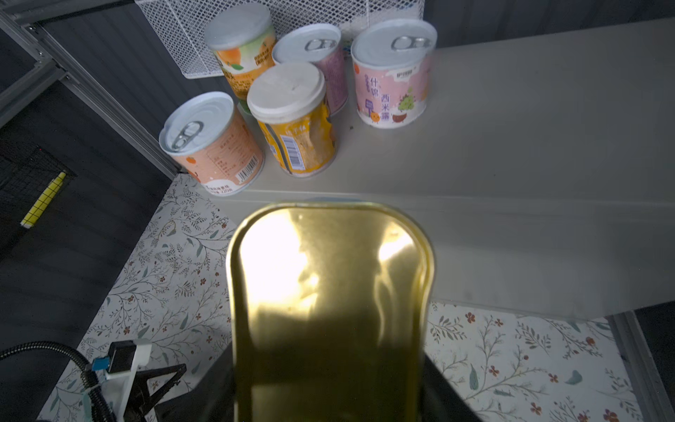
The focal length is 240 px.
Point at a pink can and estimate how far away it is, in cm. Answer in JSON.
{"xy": [392, 49], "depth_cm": 21.0}
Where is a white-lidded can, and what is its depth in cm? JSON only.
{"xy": [207, 139], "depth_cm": 20.2}
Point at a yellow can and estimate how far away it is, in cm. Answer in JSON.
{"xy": [287, 94], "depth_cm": 18.5}
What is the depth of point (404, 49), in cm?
20.7
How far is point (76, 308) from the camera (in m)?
0.633
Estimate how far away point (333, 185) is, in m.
0.224
